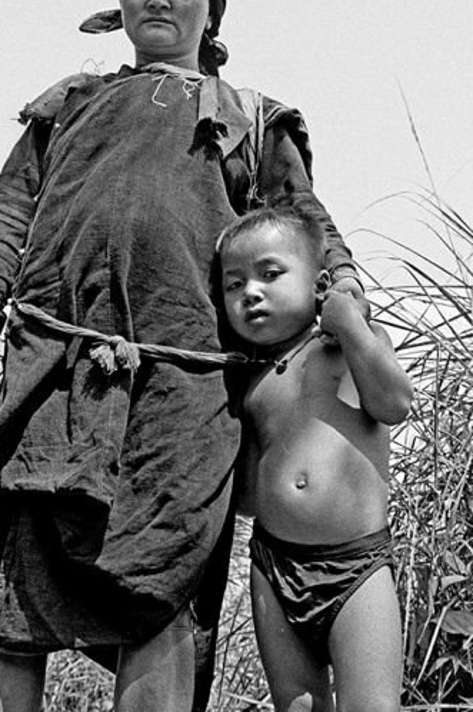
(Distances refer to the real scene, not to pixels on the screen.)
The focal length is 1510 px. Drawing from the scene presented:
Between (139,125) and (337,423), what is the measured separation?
71cm

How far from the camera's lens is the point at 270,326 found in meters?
2.71

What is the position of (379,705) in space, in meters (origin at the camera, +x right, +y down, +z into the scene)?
(0.24, 0.58, 2.50)

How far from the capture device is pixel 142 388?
2707mm

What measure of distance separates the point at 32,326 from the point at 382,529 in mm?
745

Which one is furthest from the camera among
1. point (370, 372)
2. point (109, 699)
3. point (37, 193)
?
point (109, 699)

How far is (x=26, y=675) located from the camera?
8.87 feet

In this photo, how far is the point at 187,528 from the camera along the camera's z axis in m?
2.64

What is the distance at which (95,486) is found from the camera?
2596 millimetres

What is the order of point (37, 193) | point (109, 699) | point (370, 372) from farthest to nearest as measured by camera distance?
point (109, 699), point (37, 193), point (370, 372)

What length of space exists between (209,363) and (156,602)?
1.44 ft

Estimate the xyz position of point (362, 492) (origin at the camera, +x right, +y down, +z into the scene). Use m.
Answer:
(0.22, 0.24, 2.62)

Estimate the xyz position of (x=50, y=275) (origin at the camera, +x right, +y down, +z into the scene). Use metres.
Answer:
(-0.35, -0.15, 2.81)

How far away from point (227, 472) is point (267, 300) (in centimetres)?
32

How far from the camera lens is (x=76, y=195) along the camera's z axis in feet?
9.32

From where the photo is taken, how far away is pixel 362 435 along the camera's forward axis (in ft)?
8.66

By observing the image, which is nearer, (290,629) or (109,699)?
(290,629)

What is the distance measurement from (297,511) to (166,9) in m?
1.03

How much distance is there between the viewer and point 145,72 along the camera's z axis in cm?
298

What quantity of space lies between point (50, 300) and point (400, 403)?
689mm

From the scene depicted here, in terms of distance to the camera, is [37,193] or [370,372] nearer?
[370,372]

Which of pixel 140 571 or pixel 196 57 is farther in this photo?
pixel 196 57

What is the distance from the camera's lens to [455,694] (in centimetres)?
348
